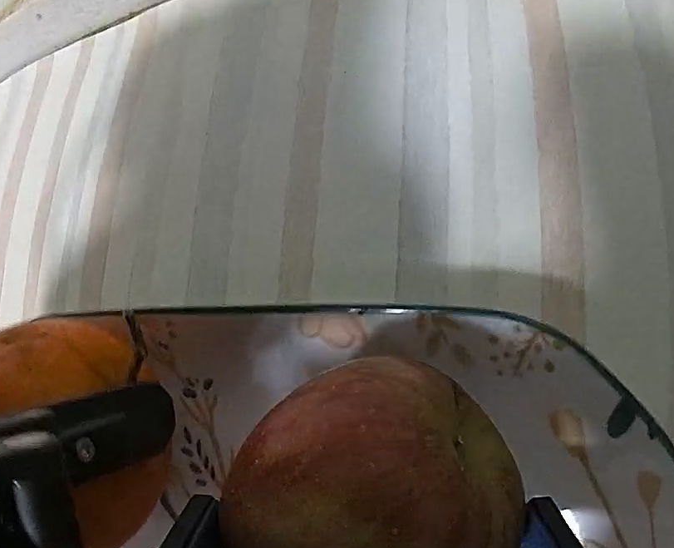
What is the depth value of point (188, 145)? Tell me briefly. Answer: Roughly 19.9 cm from the viewpoint.
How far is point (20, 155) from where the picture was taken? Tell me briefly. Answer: Roughly 24.4 cm from the viewpoint.
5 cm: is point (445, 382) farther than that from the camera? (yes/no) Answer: yes
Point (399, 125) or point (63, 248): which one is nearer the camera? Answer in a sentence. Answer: Point (399, 125) is in front.
